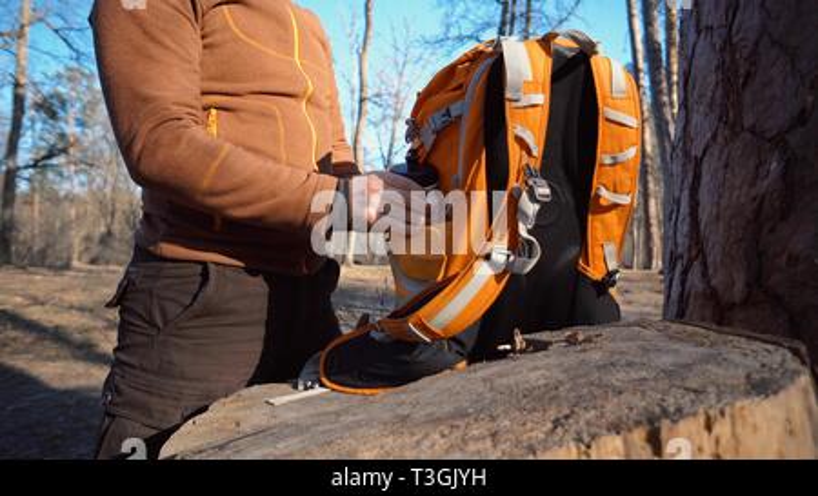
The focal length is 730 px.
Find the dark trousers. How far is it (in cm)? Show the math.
Pixel: (204, 342)
Endpoints: (104, 393), (339, 271)
Size in pixels = √((339 − 104)² + (393 − 271)²) = 265 px
Actual size ≈ 41.6 cm
Distance = focal length × actual size / size in pixels = 730 × 41.6 / 265 = 114.6 cm
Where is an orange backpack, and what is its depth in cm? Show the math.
Pixel: (515, 213)
Endpoints: (373, 391), (595, 46)
Size in pixels = √((595 − 373)² + (391 − 46)²) = 410 px
Actual size ≈ 61.3 cm
Distance = focal length × actual size / size in pixels = 730 × 61.3 / 410 = 109.1 cm
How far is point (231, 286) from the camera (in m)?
1.17
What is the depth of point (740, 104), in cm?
112.6
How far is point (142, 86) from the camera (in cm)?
102.9
